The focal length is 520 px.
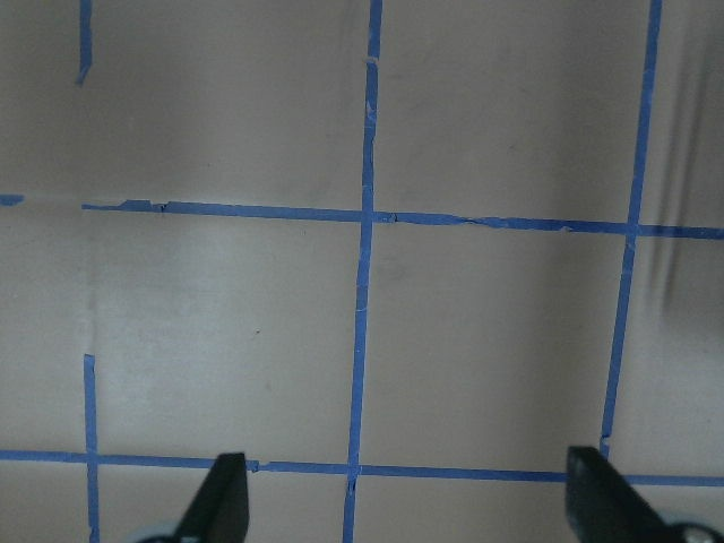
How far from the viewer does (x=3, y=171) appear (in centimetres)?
44.8

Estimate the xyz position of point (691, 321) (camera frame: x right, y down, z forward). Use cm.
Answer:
(29.6, 4.9, 47.7)

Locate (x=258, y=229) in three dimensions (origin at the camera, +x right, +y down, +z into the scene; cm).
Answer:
(-9.7, -3.4, 45.9)

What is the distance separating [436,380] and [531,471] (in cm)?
12.9

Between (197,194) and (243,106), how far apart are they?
3.34 inches

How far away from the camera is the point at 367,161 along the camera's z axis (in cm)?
45.2

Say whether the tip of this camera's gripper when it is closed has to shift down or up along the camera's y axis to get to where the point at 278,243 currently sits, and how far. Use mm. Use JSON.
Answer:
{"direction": "up", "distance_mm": 81}

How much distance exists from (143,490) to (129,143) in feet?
1.051

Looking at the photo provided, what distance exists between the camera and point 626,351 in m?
0.480

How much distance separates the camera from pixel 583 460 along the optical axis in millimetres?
135

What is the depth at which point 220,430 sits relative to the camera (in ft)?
1.591

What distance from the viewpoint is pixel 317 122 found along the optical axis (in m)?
0.447

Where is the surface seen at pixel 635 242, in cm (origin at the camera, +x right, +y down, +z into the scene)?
(23.8, -2.2, 46.6)

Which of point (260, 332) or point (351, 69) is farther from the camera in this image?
point (260, 332)

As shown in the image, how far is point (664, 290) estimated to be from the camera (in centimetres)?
47.2

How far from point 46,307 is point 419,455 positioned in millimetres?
364

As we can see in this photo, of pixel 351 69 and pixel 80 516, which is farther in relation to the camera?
pixel 80 516

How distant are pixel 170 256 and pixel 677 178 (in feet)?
1.480

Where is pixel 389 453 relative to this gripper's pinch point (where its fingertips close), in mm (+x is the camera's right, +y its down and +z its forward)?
(9, 114, 331)

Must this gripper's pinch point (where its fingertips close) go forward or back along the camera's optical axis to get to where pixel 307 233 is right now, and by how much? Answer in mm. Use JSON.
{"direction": "forward", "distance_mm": 300}

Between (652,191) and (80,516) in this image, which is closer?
(652,191)

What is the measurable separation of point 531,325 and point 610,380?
0.093 m

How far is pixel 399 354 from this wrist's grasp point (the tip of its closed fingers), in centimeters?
31.9

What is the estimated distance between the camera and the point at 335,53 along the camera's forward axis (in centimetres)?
43.9

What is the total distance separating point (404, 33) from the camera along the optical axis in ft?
1.434
